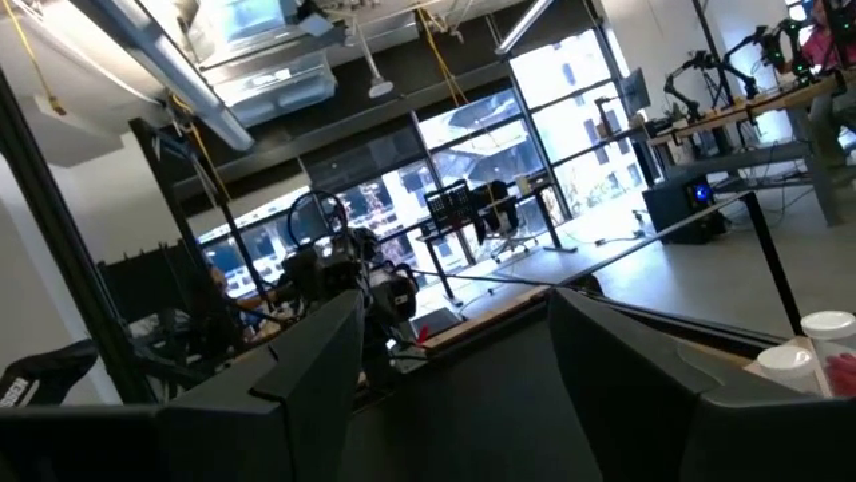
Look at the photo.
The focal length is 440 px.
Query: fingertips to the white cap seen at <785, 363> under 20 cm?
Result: nope
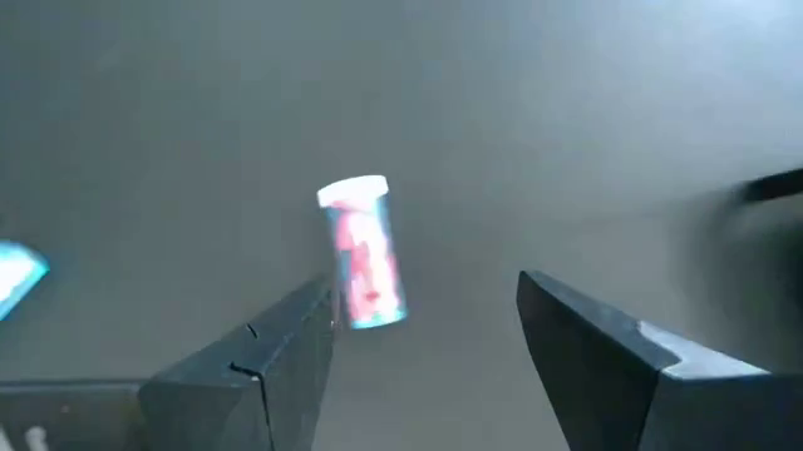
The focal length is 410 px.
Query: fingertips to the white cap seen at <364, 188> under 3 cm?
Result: nope
